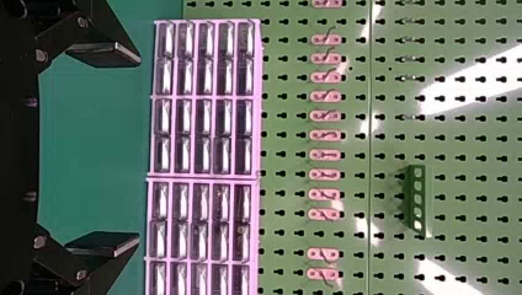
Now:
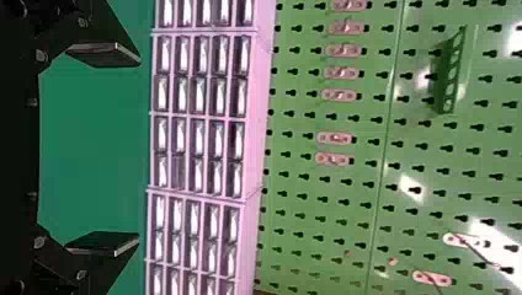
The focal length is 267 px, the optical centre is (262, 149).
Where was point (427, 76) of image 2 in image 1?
[396, 196]
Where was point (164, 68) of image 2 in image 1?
[162, 214]
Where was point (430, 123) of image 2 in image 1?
[403, 236]
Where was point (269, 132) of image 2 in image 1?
[259, 248]
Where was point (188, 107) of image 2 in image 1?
[189, 252]
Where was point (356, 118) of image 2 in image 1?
[340, 233]
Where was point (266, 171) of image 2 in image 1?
[259, 287]
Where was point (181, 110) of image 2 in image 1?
[181, 255]
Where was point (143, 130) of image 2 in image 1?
[139, 279]
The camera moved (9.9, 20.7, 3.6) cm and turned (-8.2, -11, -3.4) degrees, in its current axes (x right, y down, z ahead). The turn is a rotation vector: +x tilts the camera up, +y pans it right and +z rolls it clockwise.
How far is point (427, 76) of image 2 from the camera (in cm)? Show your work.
Same point in image 1: (396, 196)
Lens distortion: small
Corrected for the turn = (396, 196) rotated by (8.2, 11, 3.4) degrees = (462, 171)
Disparity in y = 171 - 76 = 95 px
Pixels from centre = 171 - 149 = 22 px
Depth = (focal length * move down - pixels from centre * move ahead) / disparity = (267 * 20.7 - 22 * 3.6) / 95 = (5526.9 - 79.2) / 95 = 5447.7 / 95 = 57.3 cm
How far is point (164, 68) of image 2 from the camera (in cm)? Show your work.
Same point in image 1: (162, 214)
Lens distortion: small
Corrected for the turn = (162, 214) rotated by (8.2, 11, 3.4) degrees = (216, 168)
Disparity in y = 168 - 68 = 100 px
Pixels from centre = 168 - 149 = 19 px
Depth = (focal length * move down - pixels from centre * move ahead) / disparity = (267 * 20.7 - 19 * 3.6) / 100 = (5526.9 - 68.4) / 100 = 5458.5 / 100 = 54.6 cm
